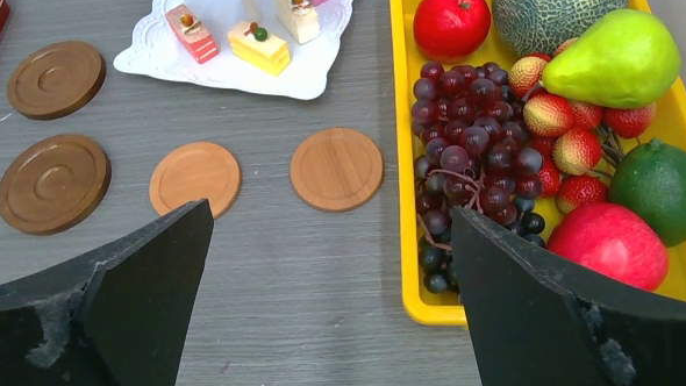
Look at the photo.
### Would swinging the camera right bring the coaster @ 54,185 closer to the middle of the image?
no

### A puck slides from the yellow fruit tray @ 677,124 horizontally toward the right border of the image. Will it go over the image's central vertical line?
no

### With pixel x increasing to the right, is the coaster @ 54,185's x-coordinate minus the image centre's x negative or positive?
negative

### In photo terms, if a rope tied to the yellow fruit tray @ 677,124 is pulled leftwards, does the yellow fruit tray @ 677,124 move toward the centre or away from the centre?
toward the centre

